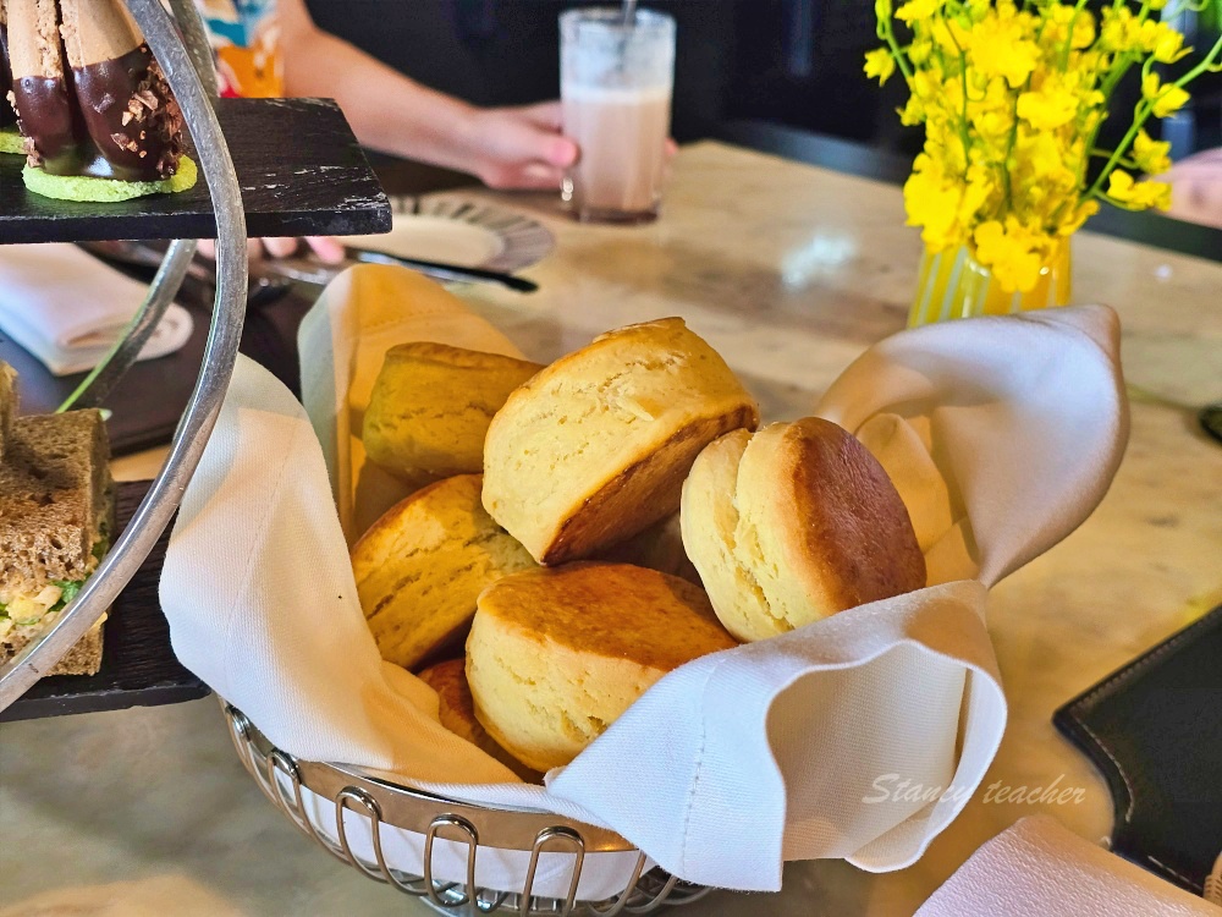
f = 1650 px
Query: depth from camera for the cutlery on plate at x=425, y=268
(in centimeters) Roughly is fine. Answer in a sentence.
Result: The distance between the lens and the cutlery on plate at x=425, y=268 is 76 centimeters.
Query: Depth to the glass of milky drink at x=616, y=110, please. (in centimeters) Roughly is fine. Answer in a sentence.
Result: The depth of the glass of milky drink at x=616, y=110 is 93 centimeters.
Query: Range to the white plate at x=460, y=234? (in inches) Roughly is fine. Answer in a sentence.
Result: The range from the camera to the white plate at x=460, y=234 is 34 inches.
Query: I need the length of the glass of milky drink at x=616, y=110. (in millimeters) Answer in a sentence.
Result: End to end, the glass of milky drink at x=616, y=110 spans about 120 millimeters.
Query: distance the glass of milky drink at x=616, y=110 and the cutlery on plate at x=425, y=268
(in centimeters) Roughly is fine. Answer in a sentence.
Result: The distance of the glass of milky drink at x=616, y=110 from the cutlery on plate at x=425, y=268 is about 22 centimeters.
